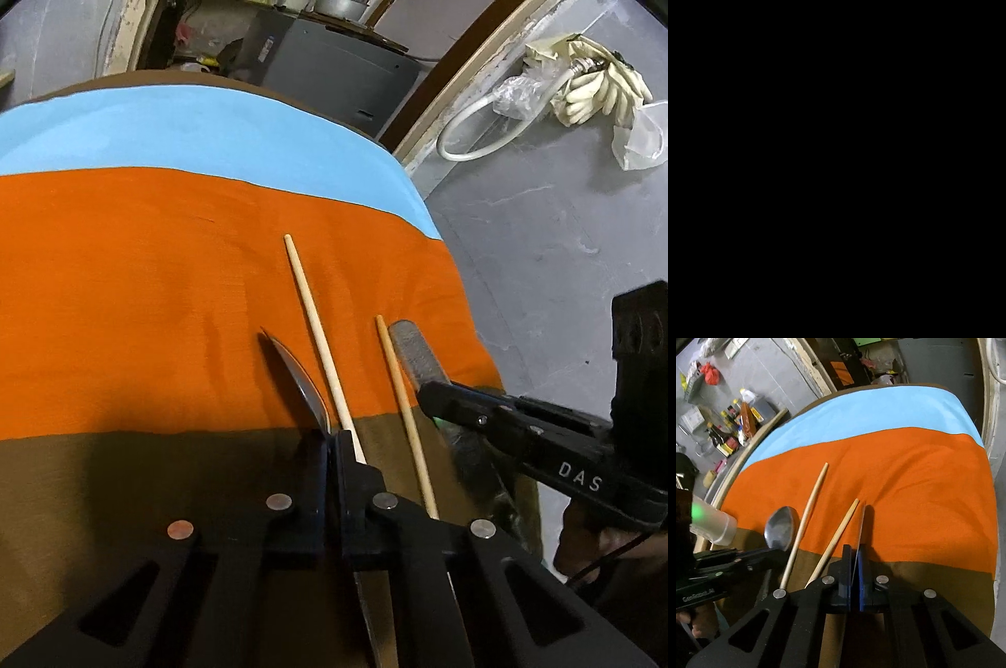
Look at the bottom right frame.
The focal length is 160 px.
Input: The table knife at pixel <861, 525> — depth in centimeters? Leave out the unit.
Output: 12.3
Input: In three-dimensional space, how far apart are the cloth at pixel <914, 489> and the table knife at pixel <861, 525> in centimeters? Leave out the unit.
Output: 5.2
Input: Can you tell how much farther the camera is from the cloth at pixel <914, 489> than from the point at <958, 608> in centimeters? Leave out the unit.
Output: 5.9
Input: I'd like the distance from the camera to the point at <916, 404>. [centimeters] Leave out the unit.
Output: 17.4
